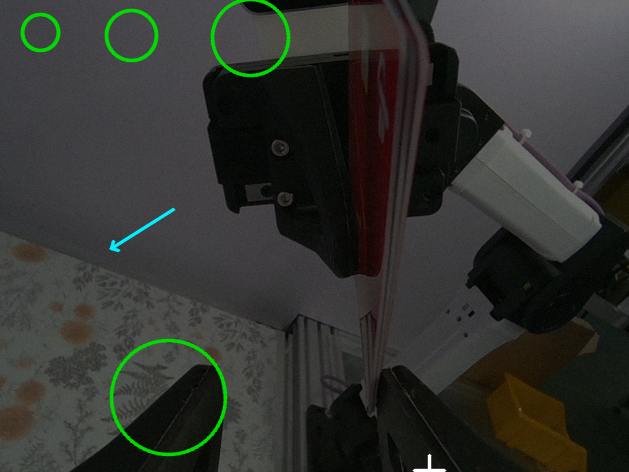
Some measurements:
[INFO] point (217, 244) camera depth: 76.0 cm
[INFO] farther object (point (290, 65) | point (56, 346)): point (56, 346)
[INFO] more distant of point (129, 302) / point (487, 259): point (129, 302)
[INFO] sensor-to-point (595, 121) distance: 68.7 cm
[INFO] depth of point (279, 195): 16.7 cm
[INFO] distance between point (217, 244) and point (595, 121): 65.1 cm
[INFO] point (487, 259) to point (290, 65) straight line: 36.4 cm
